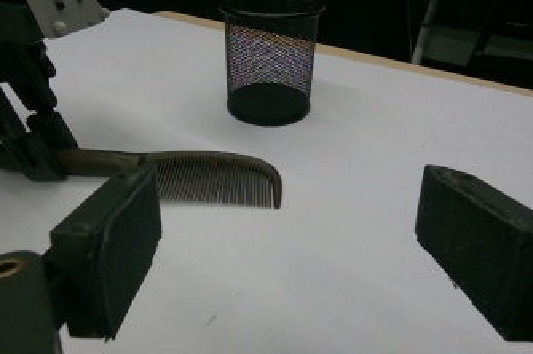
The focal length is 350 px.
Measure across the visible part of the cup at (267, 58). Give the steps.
Real size ≈ 7.4 cm
Opposite edges: (227, 58), (313, 58)
Size in pixels = 313 − 227 = 86 px
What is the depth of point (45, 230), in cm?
21.3
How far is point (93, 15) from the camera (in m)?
0.21
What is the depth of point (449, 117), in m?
0.34
